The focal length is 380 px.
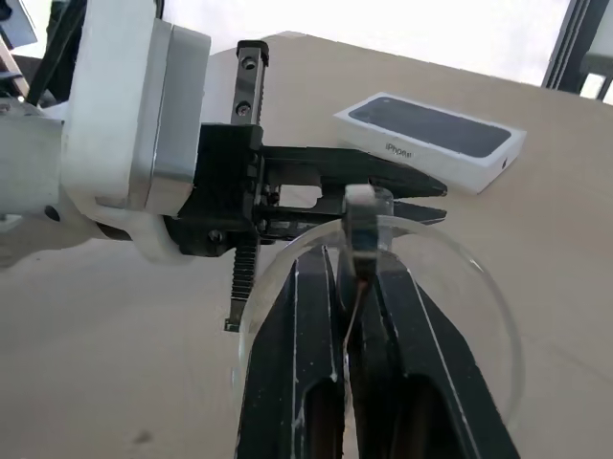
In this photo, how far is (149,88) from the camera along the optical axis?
0.094 m

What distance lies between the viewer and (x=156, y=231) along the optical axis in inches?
5.56

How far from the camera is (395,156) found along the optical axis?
1.271ft

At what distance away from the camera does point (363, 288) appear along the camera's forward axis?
0.208 ft

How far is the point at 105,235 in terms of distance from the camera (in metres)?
0.157

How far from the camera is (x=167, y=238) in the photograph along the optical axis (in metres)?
0.150

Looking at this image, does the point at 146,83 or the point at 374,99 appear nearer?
the point at 146,83

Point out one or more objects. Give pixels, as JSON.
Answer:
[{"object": "spoon", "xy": [361, 225]}]

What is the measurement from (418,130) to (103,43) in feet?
1.124

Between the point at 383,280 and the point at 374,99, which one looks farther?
the point at 374,99

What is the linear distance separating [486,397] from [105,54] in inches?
4.25

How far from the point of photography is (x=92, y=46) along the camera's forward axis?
9.2 centimetres

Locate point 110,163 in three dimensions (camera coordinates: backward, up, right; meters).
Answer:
(-0.092, 0.016, -0.047)

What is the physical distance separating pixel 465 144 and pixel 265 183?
263mm

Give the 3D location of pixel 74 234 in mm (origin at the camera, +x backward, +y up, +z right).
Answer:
(-156, -3, -94)

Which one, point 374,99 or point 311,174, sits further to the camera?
point 374,99

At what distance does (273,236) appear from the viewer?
167 millimetres

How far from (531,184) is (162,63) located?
14.06 inches
